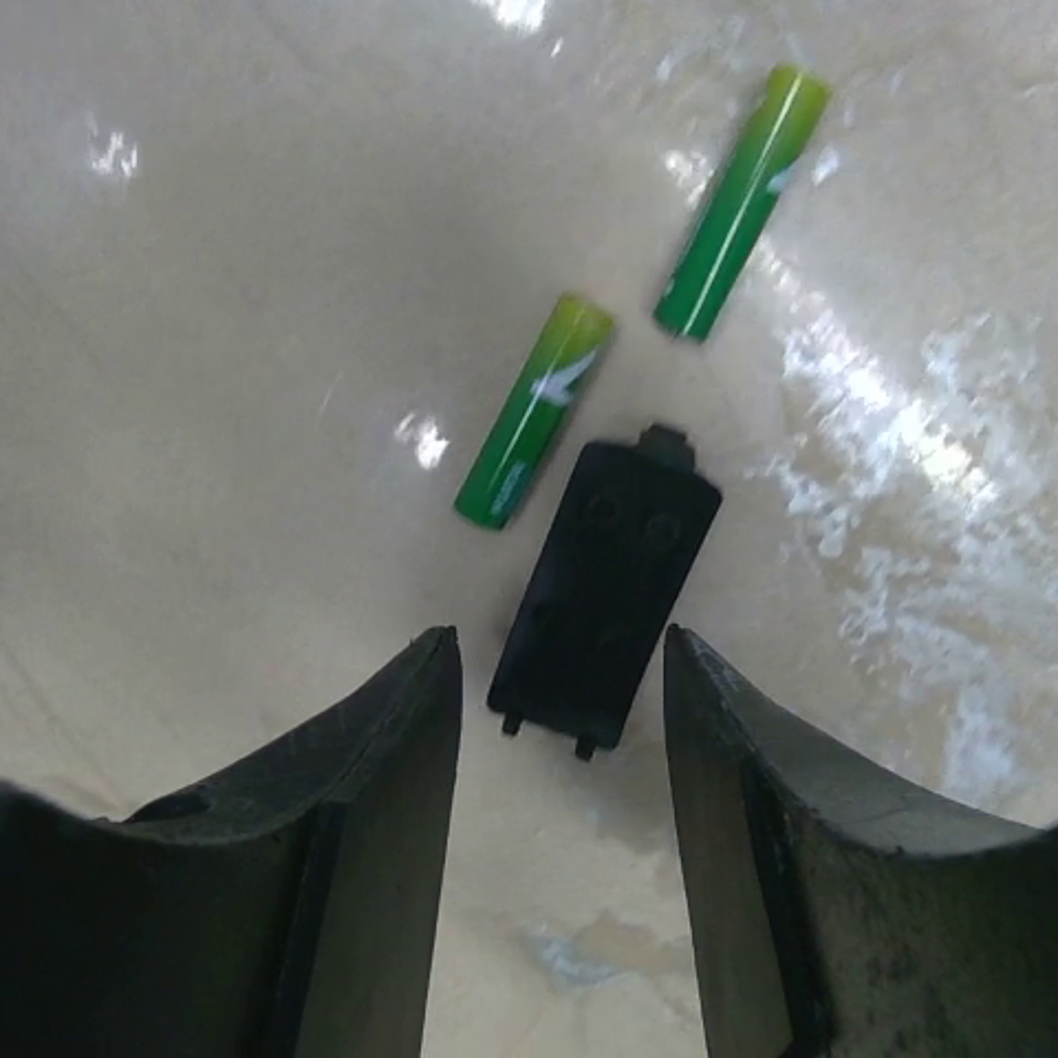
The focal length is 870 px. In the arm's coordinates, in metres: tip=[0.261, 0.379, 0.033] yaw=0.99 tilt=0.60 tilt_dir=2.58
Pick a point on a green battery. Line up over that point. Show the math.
Green battery: at (578, 329)
Where the gripper would land: (562, 623)
Gap right in the image ≈ 0.003 m
Gap up in the image ≈ 0.054 m
Image right, in the arm's axes = (cos(yaw), sin(yaw)) = (cos(0.99), sin(0.99)) = (0.549, 0.836)
Image up, in the arm's axes = (-sin(yaw), cos(yaw)) = (-0.836, 0.549)
Move = gap right × image right + gap up × image up = 0.003 × (0.549, 0.836) + 0.054 × (-0.836, 0.549) = (-0.043, 0.032) m
Goal = tip + move = (0.261, 0.379) + (-0.043, 0.032) = (0.218, 0.411) m
Length of the move = √((-0.043)² + 0.032²) = 0.054 m
Lined up to begin with (within 0.02 m)? 0.054 ≥ 0.02, so no
